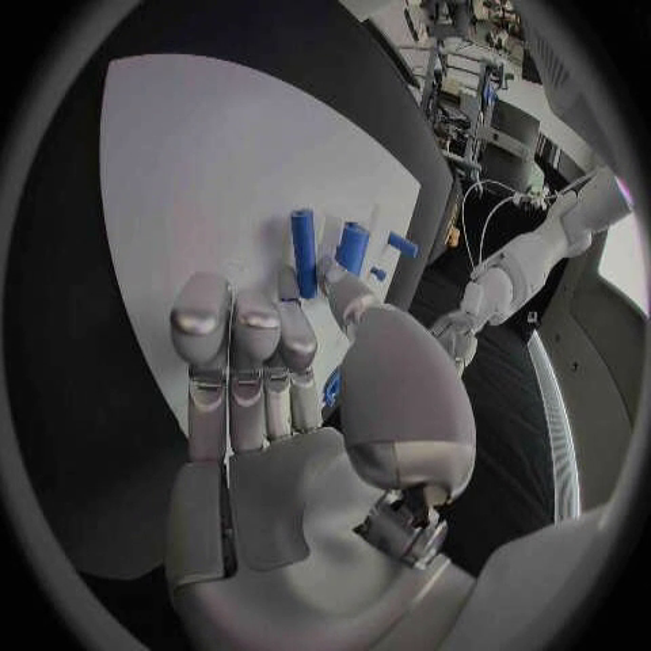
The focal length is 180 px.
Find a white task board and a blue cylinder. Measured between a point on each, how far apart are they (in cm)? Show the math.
White task board: pixel (204, 163), depth ≈ 6.4 cm
Blue cylinder: pixel (351, 251), depth ≈ 14.3 cm
Gap in the image plane ≈ 8.3 cm
Depth gap = 14.3 - 6.4 = 7.9 cm
Straight-line distance = √(gap in the image plane² + depth gap²) = √(8.3² + 7.9²) = 11.5 cm
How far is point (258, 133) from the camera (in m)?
0.07
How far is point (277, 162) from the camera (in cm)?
9.1
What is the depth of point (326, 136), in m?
0.10
